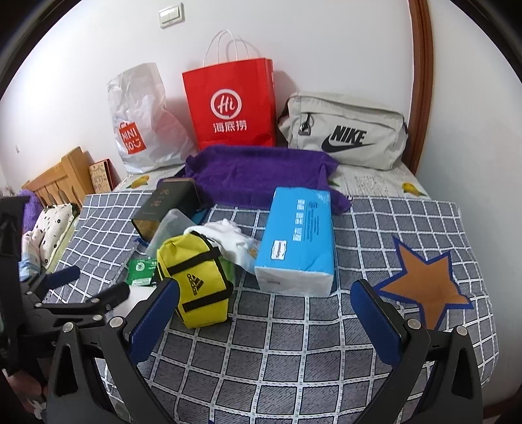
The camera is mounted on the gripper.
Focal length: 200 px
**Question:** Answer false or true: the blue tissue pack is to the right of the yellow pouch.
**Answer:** True

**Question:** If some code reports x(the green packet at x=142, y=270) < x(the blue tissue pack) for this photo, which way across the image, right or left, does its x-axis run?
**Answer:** Right

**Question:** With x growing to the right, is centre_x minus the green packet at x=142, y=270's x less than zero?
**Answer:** No

